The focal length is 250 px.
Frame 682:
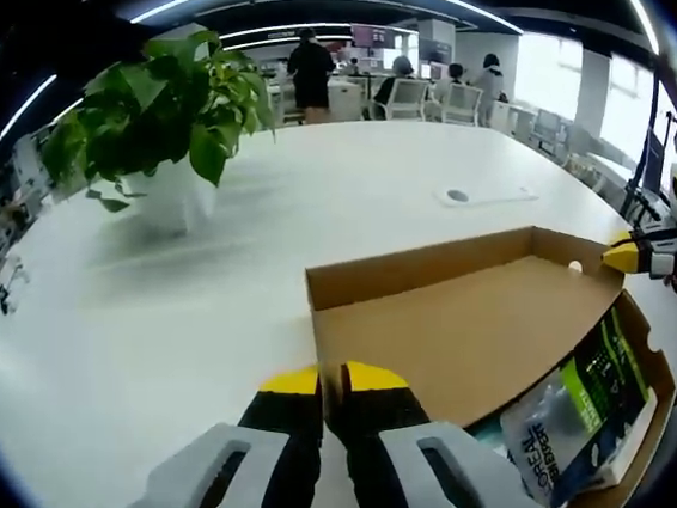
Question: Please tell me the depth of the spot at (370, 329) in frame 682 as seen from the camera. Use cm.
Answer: 19.1 cm

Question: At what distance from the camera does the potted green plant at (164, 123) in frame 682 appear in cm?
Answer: 20.8 cm

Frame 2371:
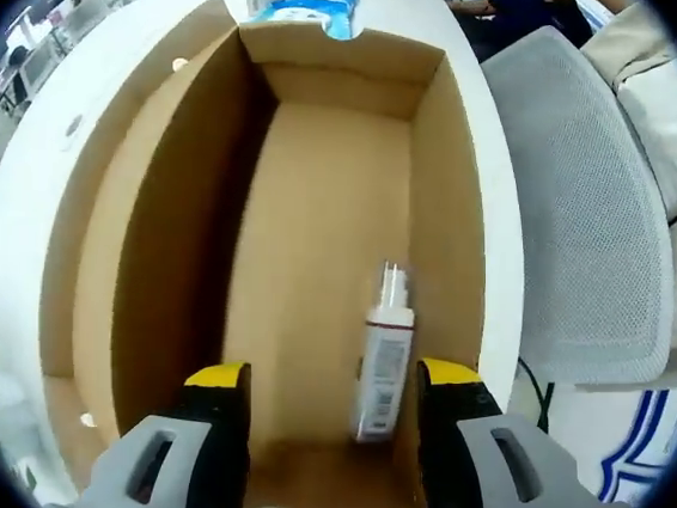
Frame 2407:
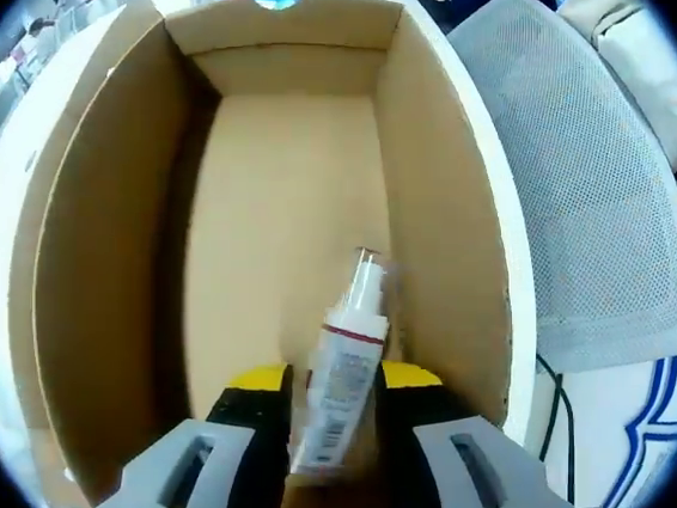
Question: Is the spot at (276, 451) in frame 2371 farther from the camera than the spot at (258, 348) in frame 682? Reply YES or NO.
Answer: NO

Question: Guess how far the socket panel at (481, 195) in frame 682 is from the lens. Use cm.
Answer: 42.6 cm

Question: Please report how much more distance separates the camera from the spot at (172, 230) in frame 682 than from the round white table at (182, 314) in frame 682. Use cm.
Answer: 10.6 cm

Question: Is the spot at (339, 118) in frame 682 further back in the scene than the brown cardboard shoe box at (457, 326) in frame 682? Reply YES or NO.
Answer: YES

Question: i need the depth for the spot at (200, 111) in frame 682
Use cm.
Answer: 25.2 cm

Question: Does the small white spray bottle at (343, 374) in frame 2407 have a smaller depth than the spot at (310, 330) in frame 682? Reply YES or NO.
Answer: YES

